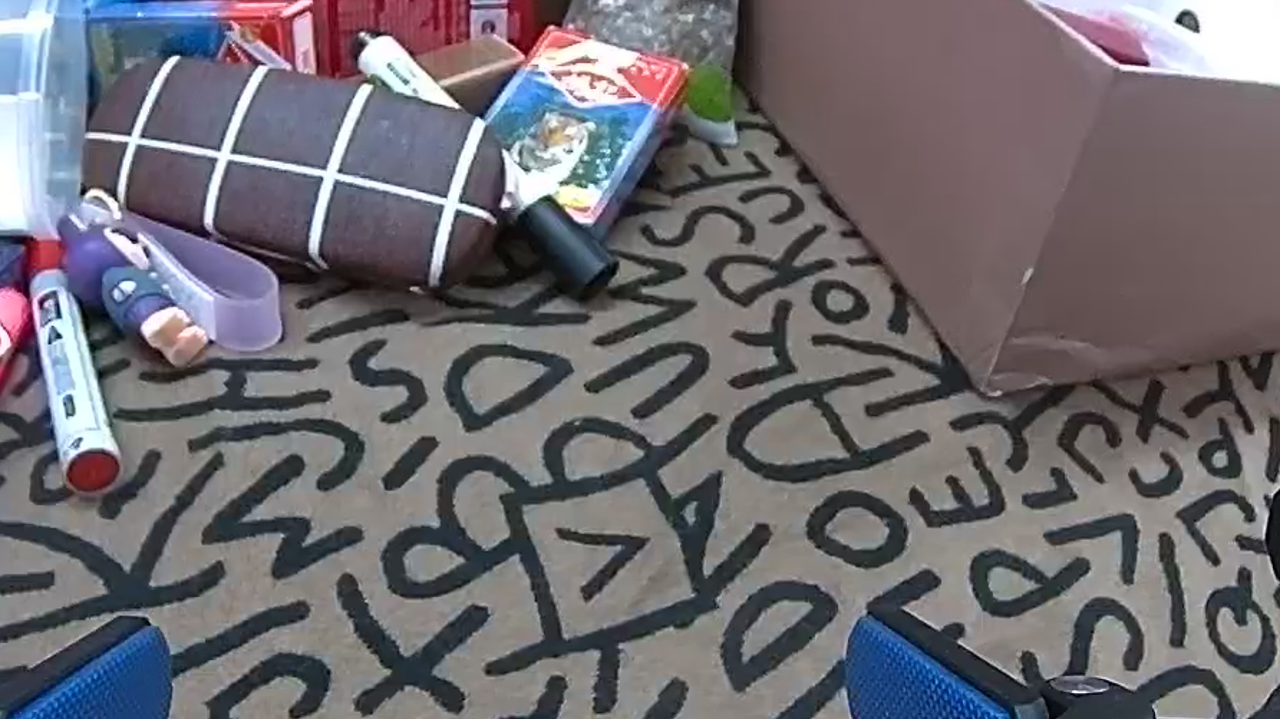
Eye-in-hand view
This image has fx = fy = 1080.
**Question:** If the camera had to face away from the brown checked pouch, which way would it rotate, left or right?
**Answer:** right

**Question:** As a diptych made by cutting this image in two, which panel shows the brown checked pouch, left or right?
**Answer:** left

